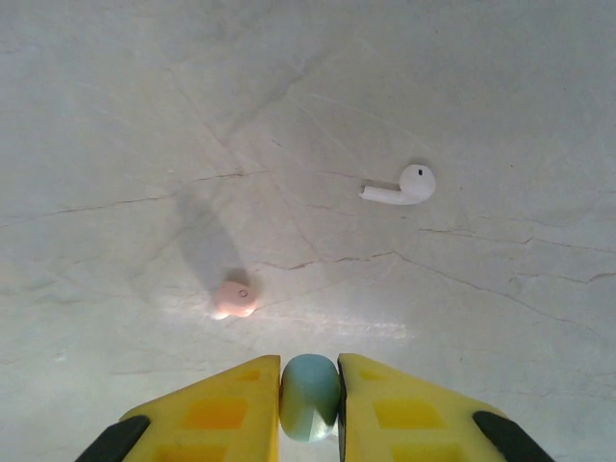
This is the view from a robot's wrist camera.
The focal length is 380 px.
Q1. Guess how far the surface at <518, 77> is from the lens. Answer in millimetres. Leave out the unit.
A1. 157

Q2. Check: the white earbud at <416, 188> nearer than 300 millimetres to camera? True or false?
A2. true

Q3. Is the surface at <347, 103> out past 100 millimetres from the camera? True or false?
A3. true

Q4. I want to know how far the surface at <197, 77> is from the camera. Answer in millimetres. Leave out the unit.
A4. 174

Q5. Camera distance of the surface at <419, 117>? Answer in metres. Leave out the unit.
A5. 0.166

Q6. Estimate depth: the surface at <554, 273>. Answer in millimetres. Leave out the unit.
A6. 175

